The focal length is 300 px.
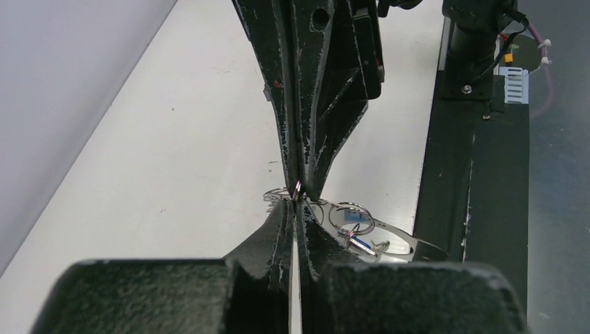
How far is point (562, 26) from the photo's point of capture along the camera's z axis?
0.478 m

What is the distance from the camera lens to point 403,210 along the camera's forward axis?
0.413m

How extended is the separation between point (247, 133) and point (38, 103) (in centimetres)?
41.5

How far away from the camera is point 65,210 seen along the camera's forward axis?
587 millimetres

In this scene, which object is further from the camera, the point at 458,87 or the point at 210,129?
the point at 210,129

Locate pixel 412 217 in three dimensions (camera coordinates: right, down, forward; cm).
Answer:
(15.3, 6.5, 40.6)

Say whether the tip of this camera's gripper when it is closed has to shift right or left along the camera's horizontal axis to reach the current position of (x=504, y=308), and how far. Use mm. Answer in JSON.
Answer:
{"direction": "right", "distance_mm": 22}

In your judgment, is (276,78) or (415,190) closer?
(276,78)

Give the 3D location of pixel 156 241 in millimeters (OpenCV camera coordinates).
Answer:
(-238, 119, 500)

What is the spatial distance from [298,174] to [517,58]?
516mm

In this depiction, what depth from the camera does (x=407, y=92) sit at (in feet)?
1.631

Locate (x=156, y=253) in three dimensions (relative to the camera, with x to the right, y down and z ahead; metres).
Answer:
(-0.233, 0.137, 0.489)

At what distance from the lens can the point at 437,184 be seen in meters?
0.418

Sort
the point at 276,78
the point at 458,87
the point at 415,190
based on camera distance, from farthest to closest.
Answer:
1. the point at 458,87
2. the point at 415,190
3. the point at 276,78

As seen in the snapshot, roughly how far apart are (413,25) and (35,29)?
0.705 m

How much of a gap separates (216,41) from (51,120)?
14.92 inches

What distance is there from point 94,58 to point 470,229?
79.0cm

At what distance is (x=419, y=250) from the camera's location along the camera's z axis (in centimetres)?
38.6

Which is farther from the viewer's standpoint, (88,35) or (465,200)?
(88,35)

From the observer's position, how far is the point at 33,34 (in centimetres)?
55.3

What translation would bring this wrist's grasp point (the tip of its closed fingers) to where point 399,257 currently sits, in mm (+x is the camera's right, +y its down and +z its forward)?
(131, 94, 238)

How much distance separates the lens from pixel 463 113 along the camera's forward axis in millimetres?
455

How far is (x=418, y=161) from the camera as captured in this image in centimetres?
43.9

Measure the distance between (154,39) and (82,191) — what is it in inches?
16.75

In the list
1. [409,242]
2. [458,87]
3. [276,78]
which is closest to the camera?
[276,78]

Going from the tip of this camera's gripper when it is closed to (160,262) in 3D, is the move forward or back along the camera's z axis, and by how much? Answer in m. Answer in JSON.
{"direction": "back", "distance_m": 0.116}

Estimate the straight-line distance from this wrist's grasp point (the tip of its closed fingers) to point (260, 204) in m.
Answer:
0.336
